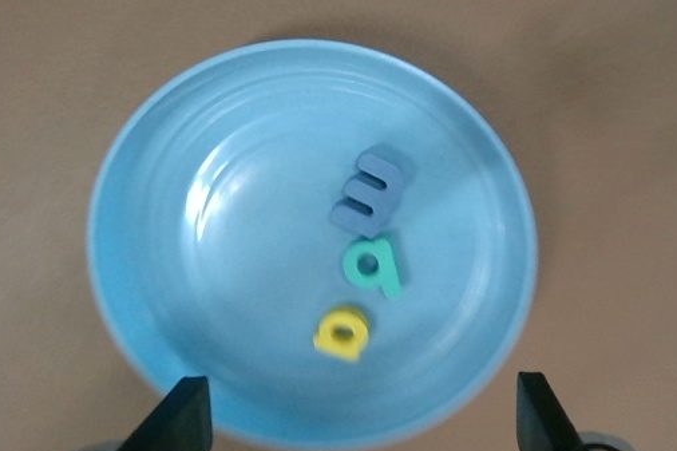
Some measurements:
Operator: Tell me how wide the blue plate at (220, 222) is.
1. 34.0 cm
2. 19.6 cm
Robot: 2. 19.6 cm
